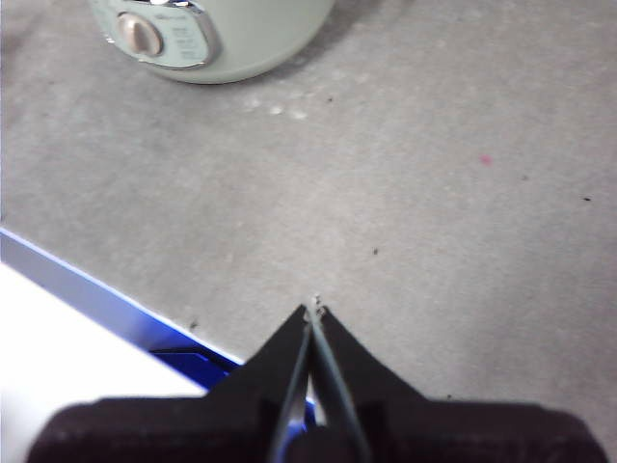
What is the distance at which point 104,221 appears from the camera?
0.40 meters

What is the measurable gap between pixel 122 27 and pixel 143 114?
92 millimetres

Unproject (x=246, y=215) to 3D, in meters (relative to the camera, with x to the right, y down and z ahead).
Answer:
(-0.063, -0.013, 0.389)

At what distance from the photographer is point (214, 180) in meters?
0.40

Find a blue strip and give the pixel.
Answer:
(106, 299)

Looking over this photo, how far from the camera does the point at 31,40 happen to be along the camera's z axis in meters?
0.48

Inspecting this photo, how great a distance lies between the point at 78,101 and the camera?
44.9 centimetres

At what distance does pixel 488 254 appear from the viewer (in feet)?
1.17

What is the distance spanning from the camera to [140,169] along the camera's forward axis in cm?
41.4

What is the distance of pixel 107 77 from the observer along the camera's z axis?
458 millimetres

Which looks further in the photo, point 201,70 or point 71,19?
point 71,19

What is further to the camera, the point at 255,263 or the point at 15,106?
the point at 15,106

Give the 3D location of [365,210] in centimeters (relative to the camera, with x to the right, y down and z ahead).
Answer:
(4.4, -1.7, 38.2)

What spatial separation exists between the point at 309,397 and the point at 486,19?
43.8 centimetres

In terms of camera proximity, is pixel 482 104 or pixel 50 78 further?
pixel 50 78

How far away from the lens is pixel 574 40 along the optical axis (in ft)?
1.42

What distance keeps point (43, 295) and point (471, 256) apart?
363 mm

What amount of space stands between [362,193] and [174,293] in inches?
7.19
